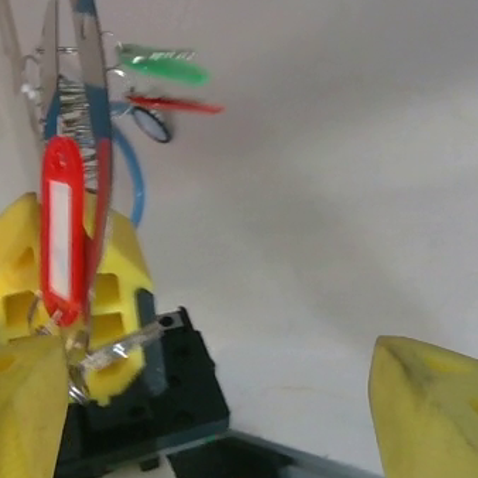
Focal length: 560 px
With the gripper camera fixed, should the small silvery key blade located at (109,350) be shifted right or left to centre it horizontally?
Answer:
right
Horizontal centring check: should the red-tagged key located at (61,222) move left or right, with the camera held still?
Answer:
right
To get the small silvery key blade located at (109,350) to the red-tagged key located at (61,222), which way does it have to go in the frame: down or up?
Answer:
up
